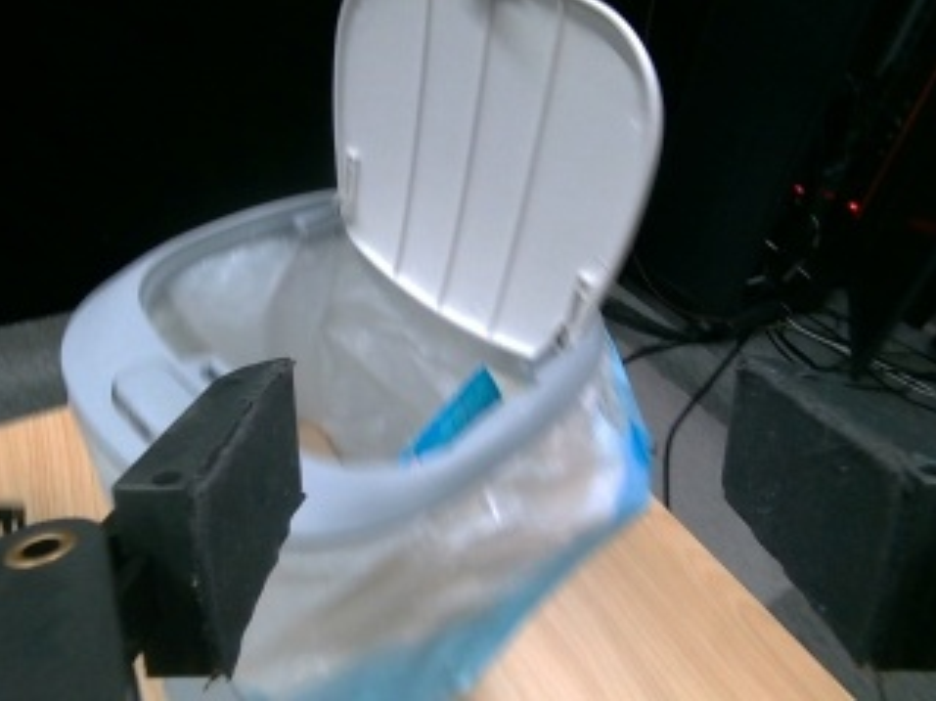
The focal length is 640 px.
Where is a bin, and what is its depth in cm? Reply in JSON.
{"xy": [397, 482], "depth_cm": 20.1}
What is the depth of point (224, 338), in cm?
31.4
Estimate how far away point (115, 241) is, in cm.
140.6
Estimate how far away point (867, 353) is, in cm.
148.0
